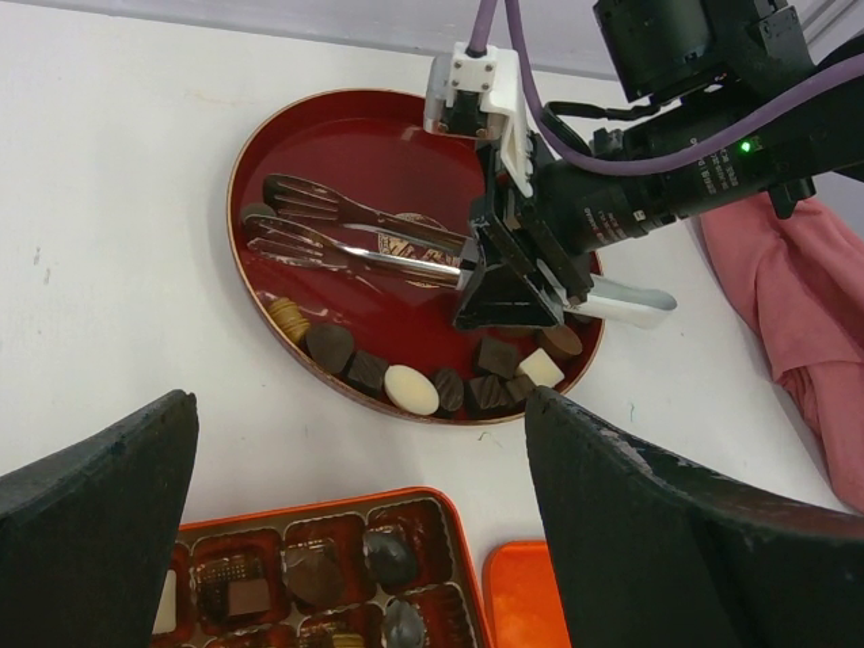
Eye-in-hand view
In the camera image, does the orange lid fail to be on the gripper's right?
No
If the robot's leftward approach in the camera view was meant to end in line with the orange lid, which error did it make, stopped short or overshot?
Overshot
